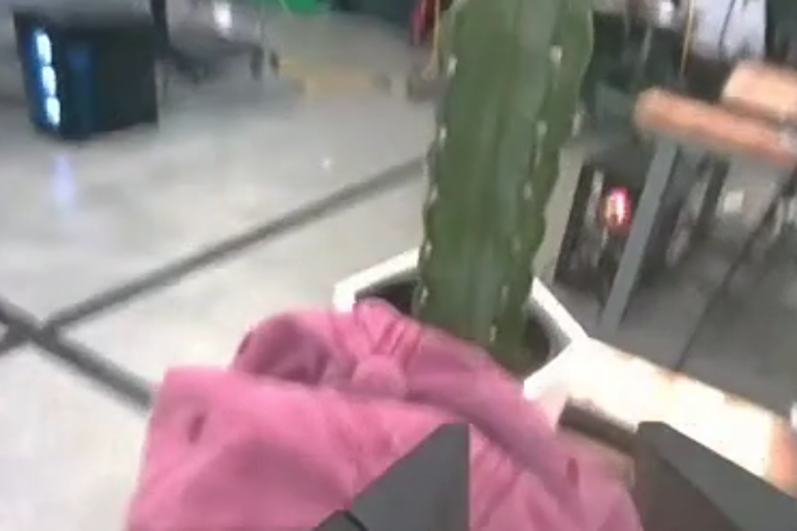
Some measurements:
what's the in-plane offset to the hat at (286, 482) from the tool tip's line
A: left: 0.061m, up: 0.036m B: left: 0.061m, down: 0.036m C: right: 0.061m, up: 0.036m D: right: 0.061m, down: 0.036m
B
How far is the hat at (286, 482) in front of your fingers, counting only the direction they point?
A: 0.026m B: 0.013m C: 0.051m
C
